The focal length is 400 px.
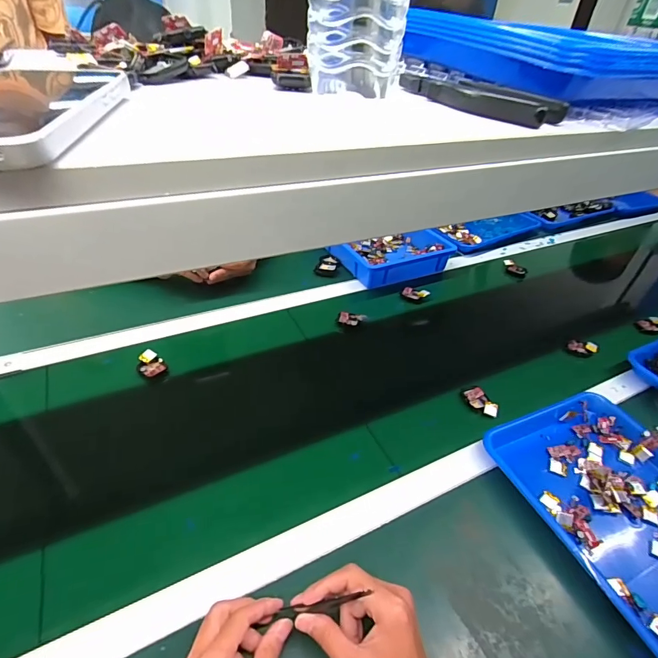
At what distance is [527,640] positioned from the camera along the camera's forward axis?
40.0 cm

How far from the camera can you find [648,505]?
512 millimetres

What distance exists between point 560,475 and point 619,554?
0.10m

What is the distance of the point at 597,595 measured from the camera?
0.42m

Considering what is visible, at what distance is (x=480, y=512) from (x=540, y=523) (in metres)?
0.07

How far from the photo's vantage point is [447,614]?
1.357 ft

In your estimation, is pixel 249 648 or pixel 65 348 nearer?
pixel 249 648

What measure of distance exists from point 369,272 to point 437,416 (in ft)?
1.14

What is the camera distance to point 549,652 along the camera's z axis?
397 millimetres

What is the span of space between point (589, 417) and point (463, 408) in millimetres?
191

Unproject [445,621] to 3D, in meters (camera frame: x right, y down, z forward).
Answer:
(0.118, 0.298, 0.409)

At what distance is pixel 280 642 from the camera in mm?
358

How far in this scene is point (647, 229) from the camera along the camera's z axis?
1388 millimetres

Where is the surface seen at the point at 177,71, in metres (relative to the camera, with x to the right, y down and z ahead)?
(-0.125, -0.212, 0.331)

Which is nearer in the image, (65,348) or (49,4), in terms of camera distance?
(65,348)

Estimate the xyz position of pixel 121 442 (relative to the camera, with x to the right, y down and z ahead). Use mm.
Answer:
(-450, 246, 868)

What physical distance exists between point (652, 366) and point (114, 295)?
971 mm

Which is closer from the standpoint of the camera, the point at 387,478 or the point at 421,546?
the point at 421,546

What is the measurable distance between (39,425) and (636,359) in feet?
3.55

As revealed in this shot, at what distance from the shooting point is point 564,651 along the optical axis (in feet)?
1.31

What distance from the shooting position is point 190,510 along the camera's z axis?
46.9 centimetres

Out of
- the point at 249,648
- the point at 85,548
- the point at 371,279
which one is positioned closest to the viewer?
the point at 249,648

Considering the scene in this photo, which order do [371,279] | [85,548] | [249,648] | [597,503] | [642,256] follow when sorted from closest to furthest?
[249,648] < [85,548] < [597,503] < [371,279] < [642,256]
